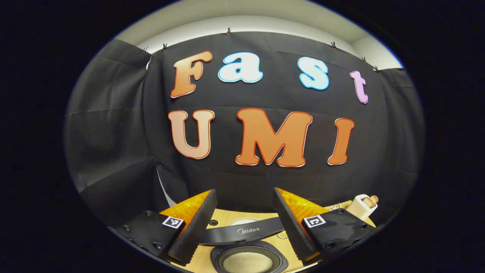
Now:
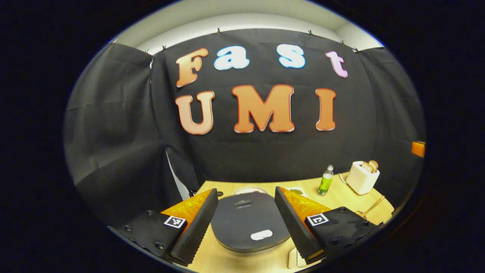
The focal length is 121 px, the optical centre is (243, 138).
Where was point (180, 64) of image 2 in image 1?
[178, 69]
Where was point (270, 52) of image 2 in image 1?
[290, 66]
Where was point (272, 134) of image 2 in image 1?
[279, 169]
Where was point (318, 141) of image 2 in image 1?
[327, 176]
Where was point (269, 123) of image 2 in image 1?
[277, 158]
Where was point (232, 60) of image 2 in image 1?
[241, 70]
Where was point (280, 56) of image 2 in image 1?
[301, 72]
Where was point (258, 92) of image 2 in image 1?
[270, 118]
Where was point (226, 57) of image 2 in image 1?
[234, 66]
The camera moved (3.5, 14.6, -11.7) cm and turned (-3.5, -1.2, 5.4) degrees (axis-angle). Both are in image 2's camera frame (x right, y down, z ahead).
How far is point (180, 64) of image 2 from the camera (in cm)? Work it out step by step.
In image 1: (178, 69)
Lens distortion: too large to triangulate
Depth ≈ 63.9 cm
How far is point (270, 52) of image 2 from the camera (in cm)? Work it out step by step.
In image 1: (290, 66)
Lens distortion: too large to triangulate
Depth ≈ 56.5 cm
